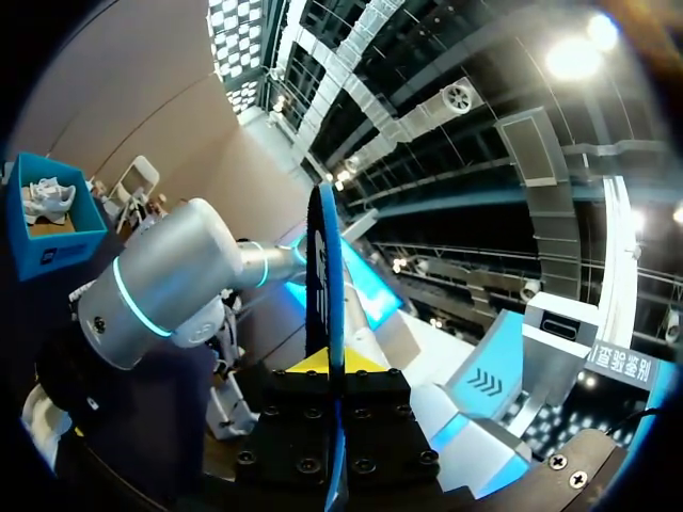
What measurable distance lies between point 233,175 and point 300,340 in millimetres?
1829

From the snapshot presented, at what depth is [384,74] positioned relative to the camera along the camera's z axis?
361.3 centimetres

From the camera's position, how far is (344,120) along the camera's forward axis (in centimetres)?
553.8

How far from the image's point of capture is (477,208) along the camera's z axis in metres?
4.769

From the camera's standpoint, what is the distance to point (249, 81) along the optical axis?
5330 mm

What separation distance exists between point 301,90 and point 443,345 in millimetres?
7517

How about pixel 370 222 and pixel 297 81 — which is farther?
pixel 370 222

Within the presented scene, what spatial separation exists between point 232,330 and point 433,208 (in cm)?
588.2

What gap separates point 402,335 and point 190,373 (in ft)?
7.714

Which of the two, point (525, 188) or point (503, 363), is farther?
point (525, 188)

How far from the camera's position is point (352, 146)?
6.149 meters

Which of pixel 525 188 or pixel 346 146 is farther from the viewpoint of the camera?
pixel 346 146

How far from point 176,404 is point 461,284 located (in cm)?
768.0

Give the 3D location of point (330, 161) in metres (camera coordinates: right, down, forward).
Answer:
(-0.326, -3.501, 7.376)

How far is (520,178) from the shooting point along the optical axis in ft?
11.277

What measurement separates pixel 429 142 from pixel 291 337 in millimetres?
5175

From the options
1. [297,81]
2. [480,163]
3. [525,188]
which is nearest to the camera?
[525,188]

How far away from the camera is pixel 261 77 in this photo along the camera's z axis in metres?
5.458

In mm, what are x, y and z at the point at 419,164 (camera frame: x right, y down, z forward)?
(2139, -2581, 5370)

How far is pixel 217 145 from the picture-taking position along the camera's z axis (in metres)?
2.053

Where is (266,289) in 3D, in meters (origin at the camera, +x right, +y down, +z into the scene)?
(-0.693, 0.265, 2.050)

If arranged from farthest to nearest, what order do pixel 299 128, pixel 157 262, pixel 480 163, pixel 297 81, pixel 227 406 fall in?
pixel 299 128, pixel 297 81, pixel 480 163, pixel 227 406, pixel 157 262

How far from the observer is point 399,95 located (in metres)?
3.875
